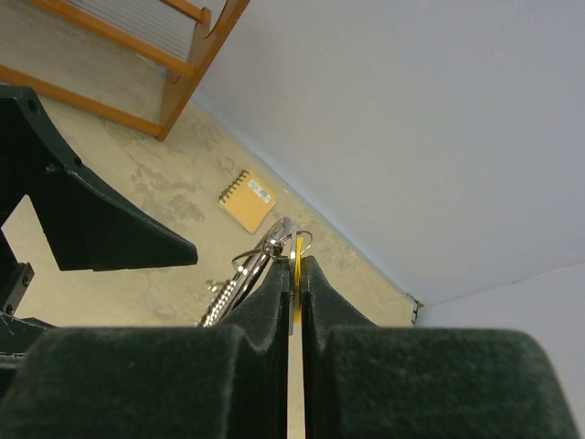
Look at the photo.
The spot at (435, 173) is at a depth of 0.638m.
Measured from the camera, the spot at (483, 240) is 0.697m away.
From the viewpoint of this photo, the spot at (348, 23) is 0.529m away.
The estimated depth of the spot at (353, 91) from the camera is 0.594m.
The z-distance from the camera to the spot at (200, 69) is 0.471m.
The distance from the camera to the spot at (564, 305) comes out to 0.620m.
